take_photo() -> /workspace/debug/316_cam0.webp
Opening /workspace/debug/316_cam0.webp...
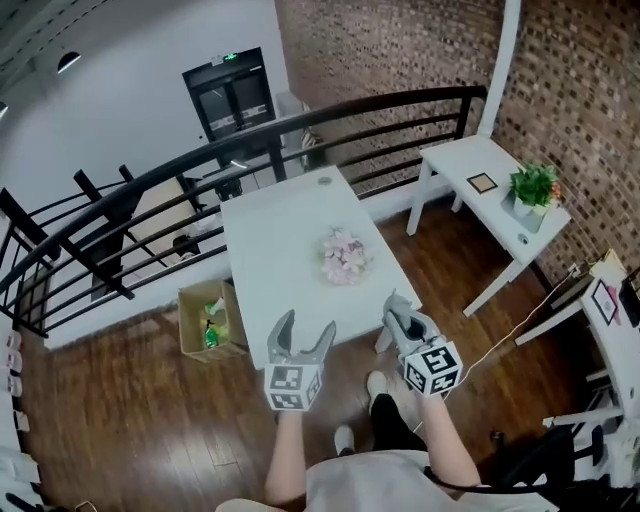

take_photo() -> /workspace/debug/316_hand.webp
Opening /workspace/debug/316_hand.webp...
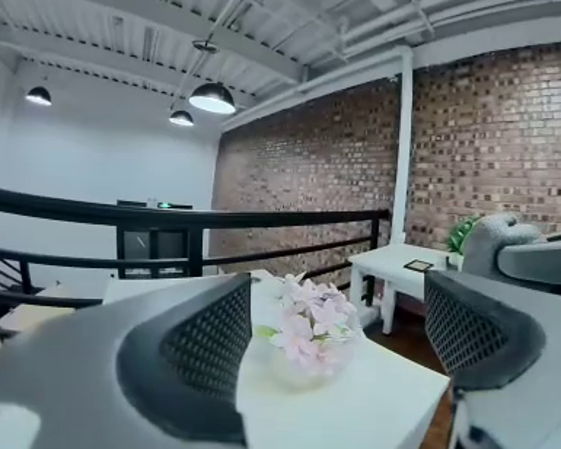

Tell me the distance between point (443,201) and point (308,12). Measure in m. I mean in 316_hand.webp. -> Around 2.15 m.
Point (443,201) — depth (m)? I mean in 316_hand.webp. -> Estimated at 1.45 m.
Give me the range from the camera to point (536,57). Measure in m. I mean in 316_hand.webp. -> It's 0.58 m away.
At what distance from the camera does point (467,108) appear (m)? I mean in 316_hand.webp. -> 1.16 m, roughly.
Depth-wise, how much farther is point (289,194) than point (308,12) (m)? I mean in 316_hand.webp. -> Close to 1.84 m.
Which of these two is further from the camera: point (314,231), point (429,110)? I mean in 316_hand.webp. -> point (314,231)
